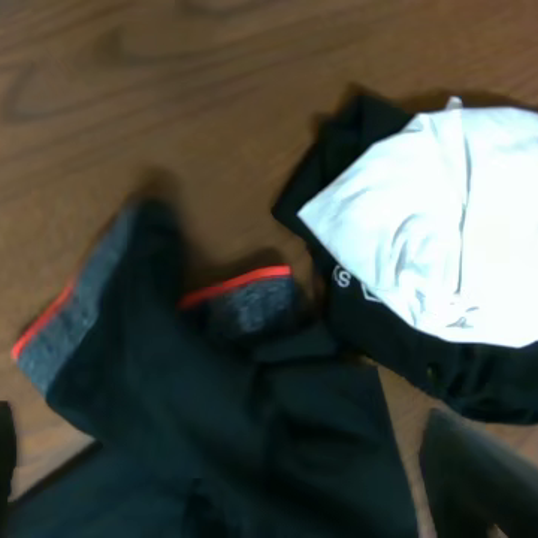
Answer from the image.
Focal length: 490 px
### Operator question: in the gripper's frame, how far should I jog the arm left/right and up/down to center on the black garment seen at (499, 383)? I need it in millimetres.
right 193 / down 140

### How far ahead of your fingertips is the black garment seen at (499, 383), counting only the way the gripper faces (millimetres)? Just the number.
199

